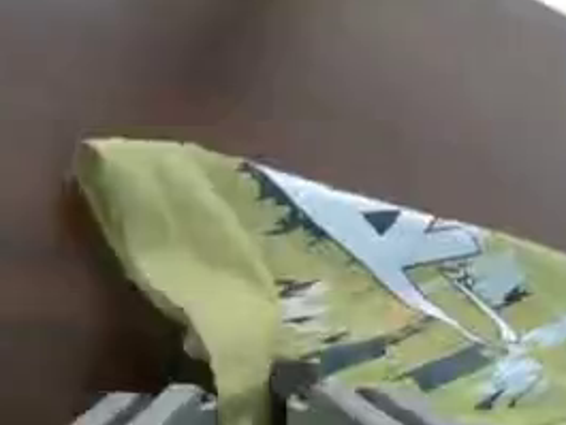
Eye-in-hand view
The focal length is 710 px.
[request] Distance from camera to the spot at pixel 321,122: does it exceed 0.88m? Return a boolean.
[reply] False
[request] Need to know if the spot at pixel 520,180 is further from the camera than the spot at pixel 229,246. Return a boolean.
[reply] True
[request] Guess how far the spot at pixel 30,231 is from the lens.
[reply] 0.227m
[request] Quick one: depth of the spot at pixel 195,122?
[reply] 0.305m
